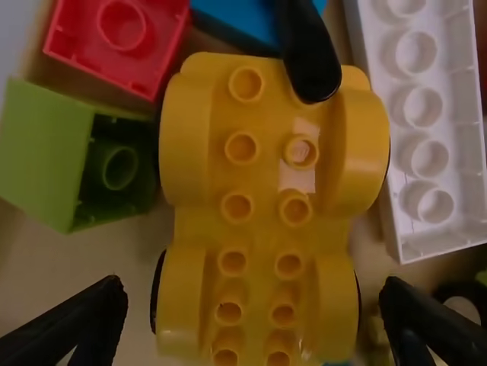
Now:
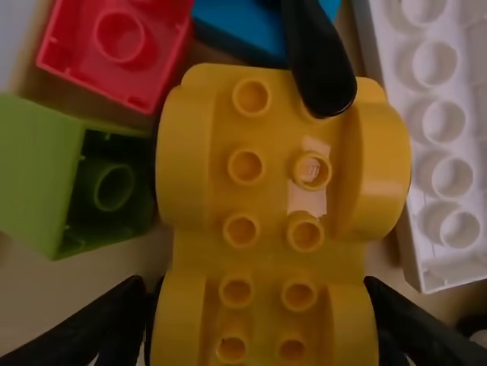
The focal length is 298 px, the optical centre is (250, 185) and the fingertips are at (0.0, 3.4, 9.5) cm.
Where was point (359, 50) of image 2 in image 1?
[347, 39]
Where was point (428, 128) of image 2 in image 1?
[409, 113]
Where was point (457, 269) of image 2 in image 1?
[433, 242]
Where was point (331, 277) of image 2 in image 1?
[318, 249]
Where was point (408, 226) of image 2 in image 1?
[389, 203]
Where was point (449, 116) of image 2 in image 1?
[428, 102]
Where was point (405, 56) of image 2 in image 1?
[390, 45]
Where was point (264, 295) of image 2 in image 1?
[258, 265]
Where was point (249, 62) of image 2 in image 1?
[245, 50]
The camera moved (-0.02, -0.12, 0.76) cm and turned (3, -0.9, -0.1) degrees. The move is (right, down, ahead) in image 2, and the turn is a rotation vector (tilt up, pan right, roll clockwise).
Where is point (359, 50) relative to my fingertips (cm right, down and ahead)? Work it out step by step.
In image 1: (347, 39)
Lens distortion: small
Corrected for the turn = (347, 39) rotated by (-3, 0.9, 0.1) degrees = (350, 57)
Disparity in x = 350 − 359 = -9 px, too small to triangulate
Depth by eye ≈ 9.0 cm
Right of the camera = (x − centre x) × depth / focal length = (359 − 250) × 9.0 / 298 = 3.3 cm
Down from the camera = (y − centre y) × depth / focal length = (50 − 185) × 9.0 / 298 = -4.1 cm
Offset = (right, down, depth) − fingertips = (3.3, -4.1, 9.0) − (0.0, 3.4, 9.5) = (3.3, -7.5, -0.5) cm
Is that point where the fingertips would close? no
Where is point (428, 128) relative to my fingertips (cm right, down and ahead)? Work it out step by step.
In image 1: (409, 113)
Lens distortion: small
Corrected for the turn = (409, 113) rotated by (-3, 0.9, 0.1) degrees = (413, 129)
Disparity in x = 413 − 428 = -15 px
Pixels from centre = 413 − 250 = 163 px
Depth = (focal length × move right − pixels from centre × move ahead) / disparity = (298 × (-0.02) − 163 × 0.76) / (-15) = (-5.96 − 123.88) / (-15) = -129.84 / (-15) = 8.7 cm
Right of the camera = (x − centre x) × depth / focal length = (428 − 250) × 8.7 / 298 = 5.2 cm
Down from the camera = (y − centre y) × depth / focal length = (128 − 185) × 8.7 / 298 = -1.7 cm
Offset = (right, down, depth) − fingertips = (5.2, -1.7, 8.7) − (0.0, 3.4, 9.5) = (5.2, -5.1, -0.8) cm
Is that point where the fingertips would close? no
